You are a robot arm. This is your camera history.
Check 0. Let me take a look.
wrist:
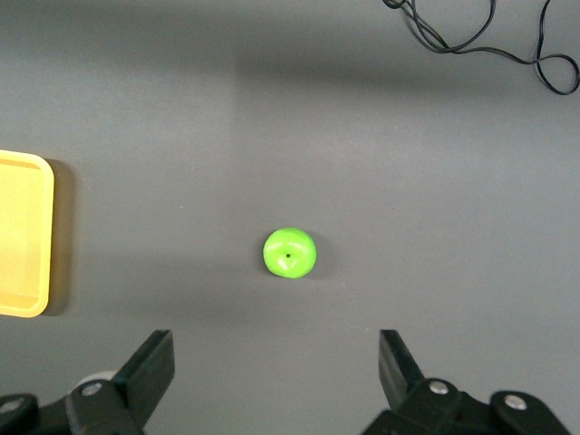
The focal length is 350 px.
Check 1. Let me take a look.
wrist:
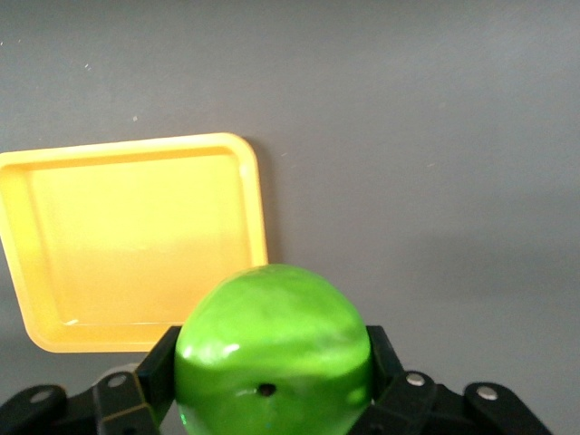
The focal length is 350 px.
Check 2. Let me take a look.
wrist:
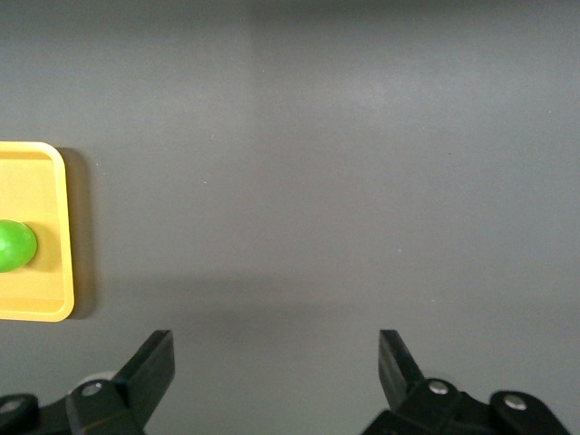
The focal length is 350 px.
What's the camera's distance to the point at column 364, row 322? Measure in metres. About 0.515 m from the camera.
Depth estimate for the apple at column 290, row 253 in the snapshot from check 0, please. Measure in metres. Close to 0.514 m.
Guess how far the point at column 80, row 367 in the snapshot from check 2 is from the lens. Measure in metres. Maybe 0.568 m.
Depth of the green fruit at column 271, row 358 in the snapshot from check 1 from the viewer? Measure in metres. It's roughly 0.121 m from the lens.
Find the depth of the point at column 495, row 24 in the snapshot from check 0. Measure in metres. Estimated at 0.523 m.
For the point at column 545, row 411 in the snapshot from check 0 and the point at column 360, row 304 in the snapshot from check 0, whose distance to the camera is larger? That would be the point at column 360, row 304 in the snapshot from check 0.
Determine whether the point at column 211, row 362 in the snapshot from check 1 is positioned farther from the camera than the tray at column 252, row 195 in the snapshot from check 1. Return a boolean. false
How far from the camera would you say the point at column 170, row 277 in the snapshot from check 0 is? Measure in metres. About 0.589 m from the camera.
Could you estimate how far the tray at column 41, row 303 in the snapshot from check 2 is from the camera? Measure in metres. Depth: 0.546 m.
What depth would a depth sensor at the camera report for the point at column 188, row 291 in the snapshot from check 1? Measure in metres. The point at column 188, row 291 in the snapshot from check 1 sits about 0.456 m away.
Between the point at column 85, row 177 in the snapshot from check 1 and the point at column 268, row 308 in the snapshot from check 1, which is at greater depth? The point at column 85, row 177 in the snapshot from check 1 is further.
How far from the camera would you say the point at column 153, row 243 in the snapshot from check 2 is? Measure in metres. Depth: 0.527 m.
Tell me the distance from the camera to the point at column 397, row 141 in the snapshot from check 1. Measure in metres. It's about 0.392 m away.
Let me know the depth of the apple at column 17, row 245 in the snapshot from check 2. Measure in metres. About 0.491 m from the camera.
